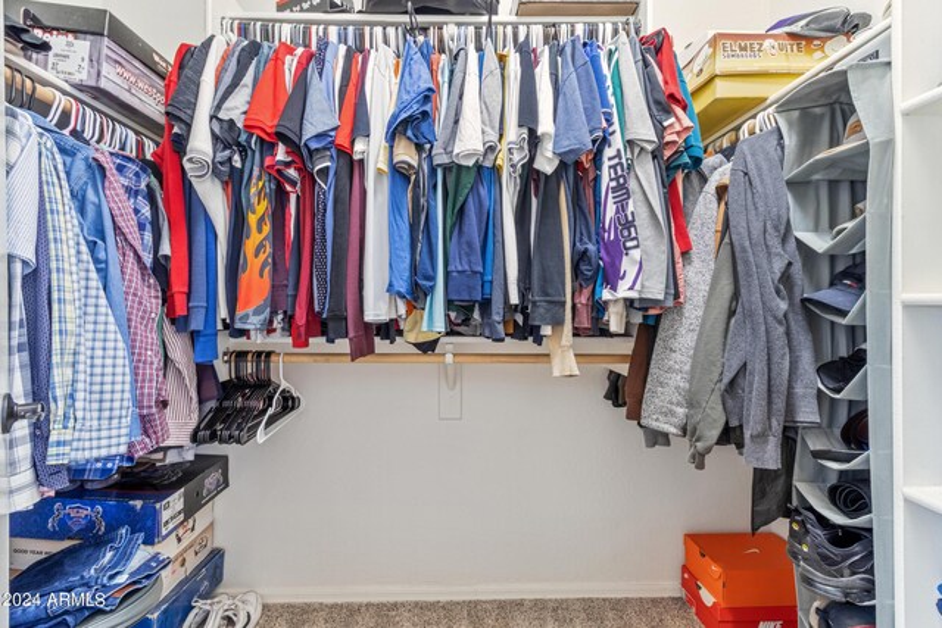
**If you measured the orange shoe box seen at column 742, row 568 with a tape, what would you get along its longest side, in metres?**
0.31 metres

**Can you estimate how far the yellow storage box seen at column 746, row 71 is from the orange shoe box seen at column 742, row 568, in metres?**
1.29 metres

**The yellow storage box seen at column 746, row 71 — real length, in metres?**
0.39 metres

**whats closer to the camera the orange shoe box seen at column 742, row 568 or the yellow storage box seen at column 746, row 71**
The yellow storage box

